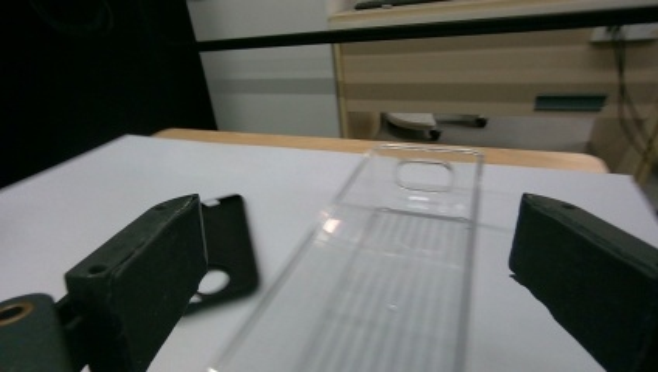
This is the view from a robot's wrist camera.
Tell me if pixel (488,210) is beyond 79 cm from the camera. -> no
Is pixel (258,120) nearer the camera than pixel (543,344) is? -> no
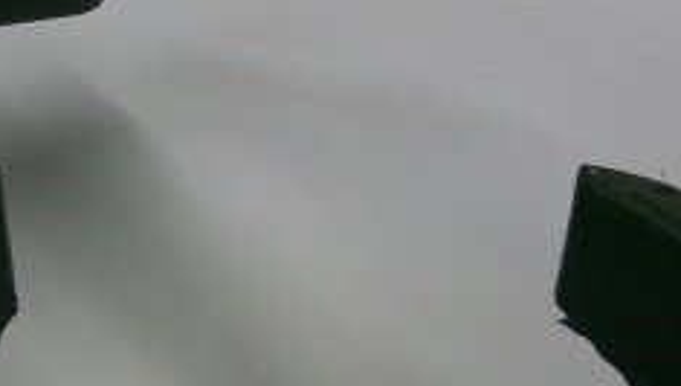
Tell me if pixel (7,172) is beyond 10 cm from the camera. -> yes
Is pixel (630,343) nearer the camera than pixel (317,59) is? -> yes
